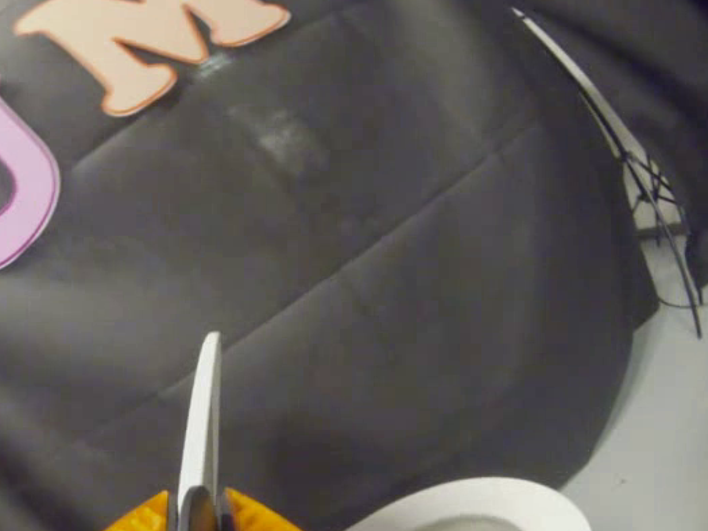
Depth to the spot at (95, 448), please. Estimated at 54.4 centimetres.
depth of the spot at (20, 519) Around 40.4 centimetres.
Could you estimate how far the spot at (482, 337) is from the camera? 71.1 centimetres or so.
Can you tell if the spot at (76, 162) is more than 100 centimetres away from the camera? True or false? False
